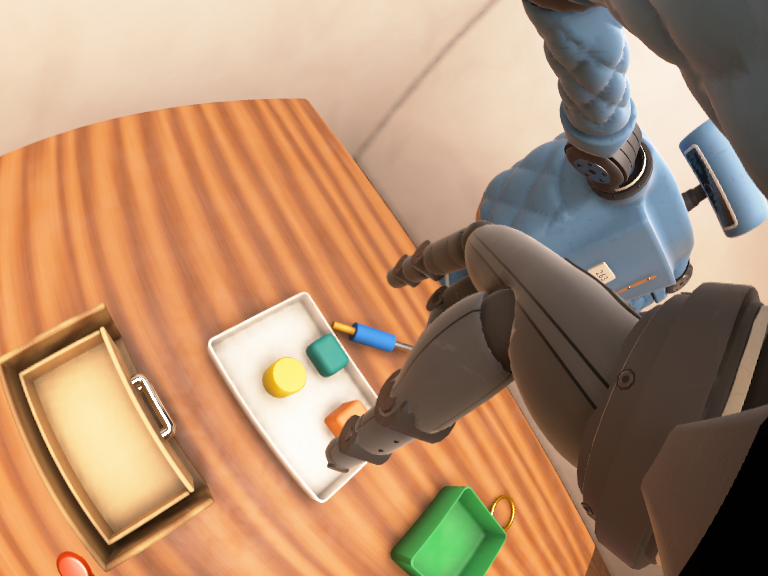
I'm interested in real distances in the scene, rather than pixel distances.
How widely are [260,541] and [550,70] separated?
167.4cm

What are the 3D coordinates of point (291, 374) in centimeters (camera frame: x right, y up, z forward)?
(-9.4, -8.8, 30.7)

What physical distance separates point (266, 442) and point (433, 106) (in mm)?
1636

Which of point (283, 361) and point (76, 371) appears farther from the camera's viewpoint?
point (283, 361)

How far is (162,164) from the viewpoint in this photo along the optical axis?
35.4cm

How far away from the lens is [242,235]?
391 mm

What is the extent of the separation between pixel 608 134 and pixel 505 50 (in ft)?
4.108

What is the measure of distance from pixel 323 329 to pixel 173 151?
1.148ft

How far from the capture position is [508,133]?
1276 mm

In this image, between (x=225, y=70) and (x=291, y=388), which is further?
(x=225, y=70)

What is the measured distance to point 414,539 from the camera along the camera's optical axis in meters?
0.307

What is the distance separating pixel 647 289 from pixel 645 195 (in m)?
0.282

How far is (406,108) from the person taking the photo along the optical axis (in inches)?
60.66

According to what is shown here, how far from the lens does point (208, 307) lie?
0.328 m

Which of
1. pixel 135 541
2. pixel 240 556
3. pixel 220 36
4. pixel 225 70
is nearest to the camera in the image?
pixel 135 541

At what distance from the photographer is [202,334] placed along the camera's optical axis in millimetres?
311

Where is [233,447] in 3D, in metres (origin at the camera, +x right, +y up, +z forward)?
(-0.158, -0.167, 0.279)

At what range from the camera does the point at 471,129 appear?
4.523 feet

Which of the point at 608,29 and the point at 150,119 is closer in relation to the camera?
the point at 608,29

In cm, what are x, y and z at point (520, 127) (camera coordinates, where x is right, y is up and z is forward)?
(62.1, 73.0, 122.8)

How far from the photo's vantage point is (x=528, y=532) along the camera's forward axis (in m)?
0.440

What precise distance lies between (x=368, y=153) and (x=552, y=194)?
5.047 ft

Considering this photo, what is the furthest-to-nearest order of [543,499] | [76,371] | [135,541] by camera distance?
[543,499], [76,371], [135,541]
